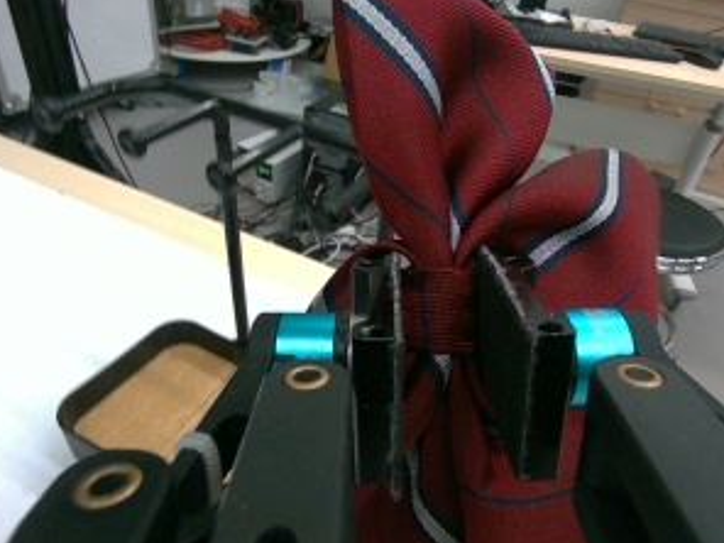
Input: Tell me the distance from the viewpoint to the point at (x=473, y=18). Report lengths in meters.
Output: In this image, the depth of the point at (x=473, y=18) is roughly 0.113 m.
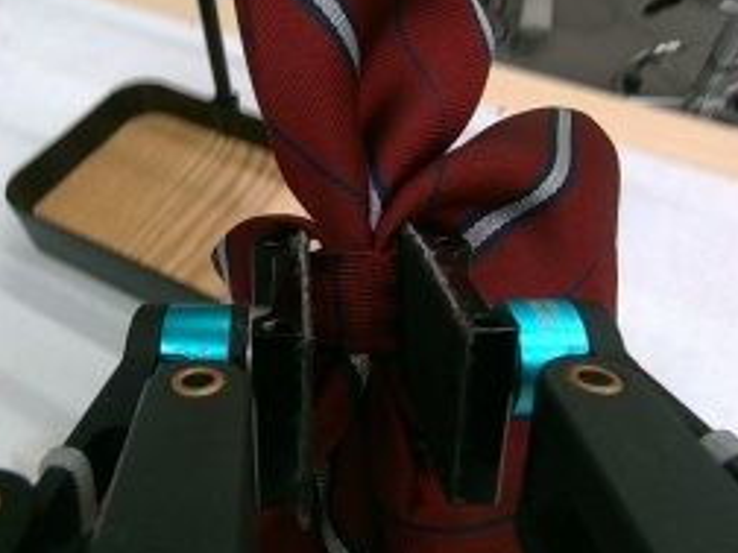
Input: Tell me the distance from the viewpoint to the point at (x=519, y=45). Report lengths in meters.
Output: In this image, the depth of the point at (x=519, y=45) is roughly 1.522 m.
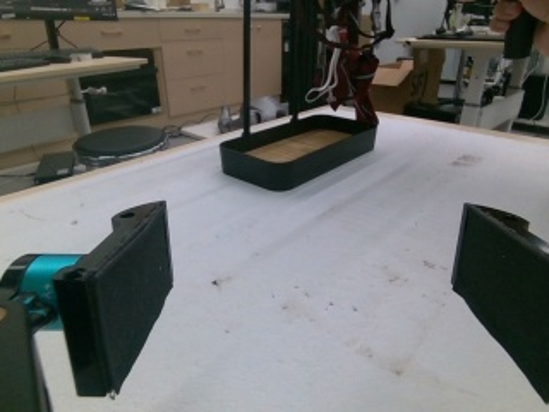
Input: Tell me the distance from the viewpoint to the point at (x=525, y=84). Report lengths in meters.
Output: In this image, the depth of the point at (x=525, y=84) is roughly 2.840 m.
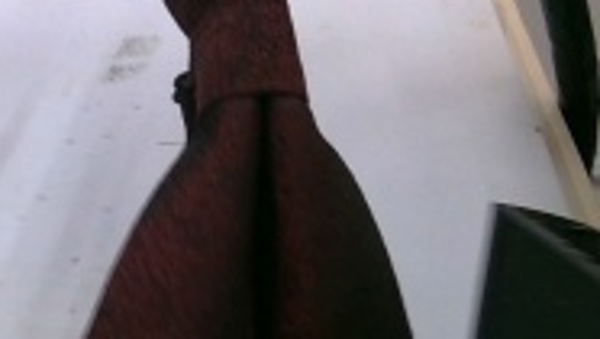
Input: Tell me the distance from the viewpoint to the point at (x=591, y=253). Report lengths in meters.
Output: In this image, the depth of the point at (x=591, y=253) is roughly 0.091 m.
